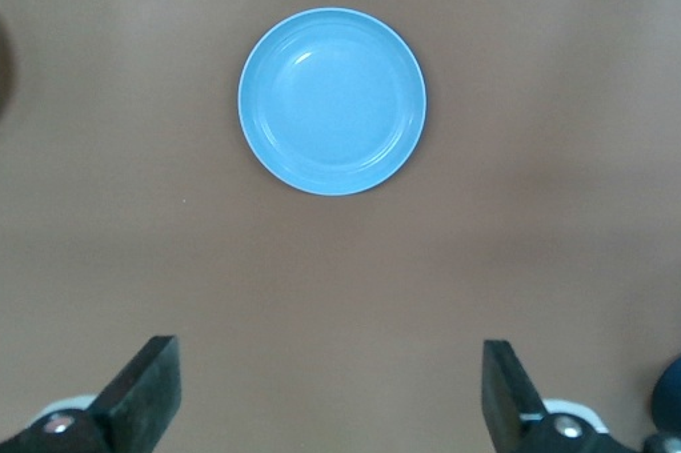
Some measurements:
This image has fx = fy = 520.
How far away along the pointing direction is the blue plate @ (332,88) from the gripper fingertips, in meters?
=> 0.414 m
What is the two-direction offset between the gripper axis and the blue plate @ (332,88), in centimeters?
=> Left by 2.6 cm and up by 9.6 cm
